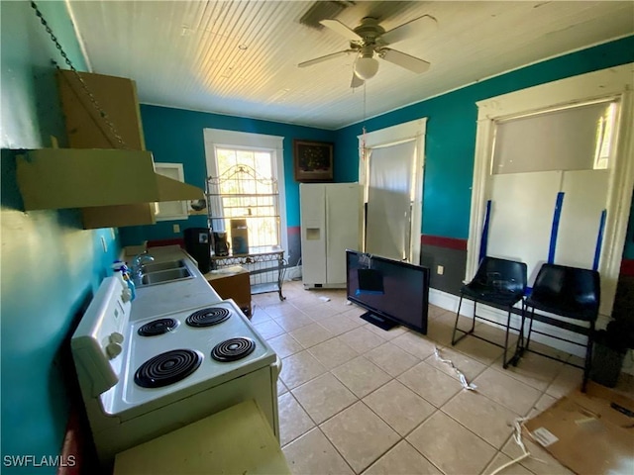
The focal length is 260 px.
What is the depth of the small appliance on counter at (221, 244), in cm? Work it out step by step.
Edge pixels: (220, 231), (221, 256)
Physical size ≈ 31.9 cm
Apparent size = √((221 - 220)² + (256 - 231)²) = 25 px
Distance = focal length · physical size / apparent size = 260 · 31.9 / 25 = 331.8 cm
